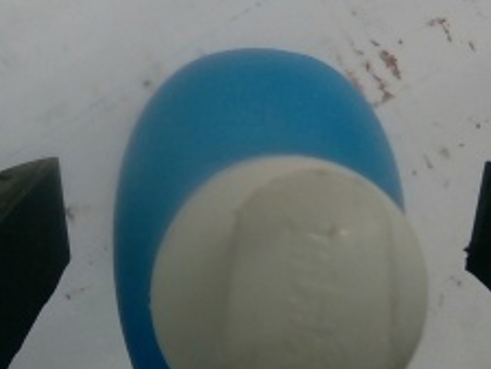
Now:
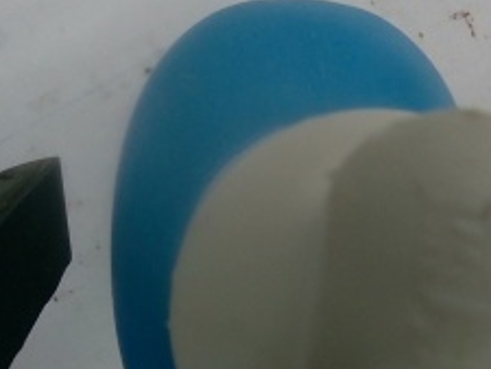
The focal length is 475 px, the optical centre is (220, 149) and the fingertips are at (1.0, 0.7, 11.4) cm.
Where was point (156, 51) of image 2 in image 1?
[153, 65]
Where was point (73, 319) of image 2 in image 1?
[85, 316]
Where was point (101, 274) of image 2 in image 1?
[108, 273]
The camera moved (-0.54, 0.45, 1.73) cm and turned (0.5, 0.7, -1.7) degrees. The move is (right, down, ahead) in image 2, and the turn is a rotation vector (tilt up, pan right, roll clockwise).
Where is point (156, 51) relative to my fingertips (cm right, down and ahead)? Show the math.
Same point in image 1: (153, 65)
Lens distortion: small
Without the rotation = (153, 65) rotated by (-0.5, -0.7, 1.7) degrees = (150, 67)
Parallax in y = 67 - 51 = 16 px
Pixels from centre = 67 - 149 = -82 px
Depth = (focal length * move down - pixels from centre * move ahead) / parallax = (475 * 0.45 - (-82) * 1.73) / 16 = (213.75 - (-141.86)) / 16 = 355.61 / 16 = 22.2 cm
Right of the camera = (x - centre x) * depth / focal length = (156 - 220) * 22.2 / 475 = -3.0 cm
Down from the camera = (y - centre y) * depth / focal length = (51 - 149) * 22.2 / 475 = -4.6 cm
Offset = (right, down, depth) - fingertips = (-3.0, -4.6, 22.2) - (1.0, 0.7, 11.4) = (-4.0, -5.3, 10.8) cm
Would the fingertips close on that exact spot? no
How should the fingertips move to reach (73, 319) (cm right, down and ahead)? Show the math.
Same point in image 1: (85, 316)
Lens distortion: small
Without the rotation = (85, 316) rotated by (-0.5, -0.7, 1.7) degrees = (73, 317)
Parallax in y = 317 - 319 = -2 px, too small to triangulate
Estimated depth ~ 22.3 cm
Right of the camera ~ -7.0 cm
Down from the camera ~ 8.1 cm
Offset = (right, down, depth) - fingertips = (-7.0, 8.1, 22.3) - (1.0, 0.7, 11.4) = (-8.0, 7.4, 10.9) cm
Would the fingertips close on that exact spot? no
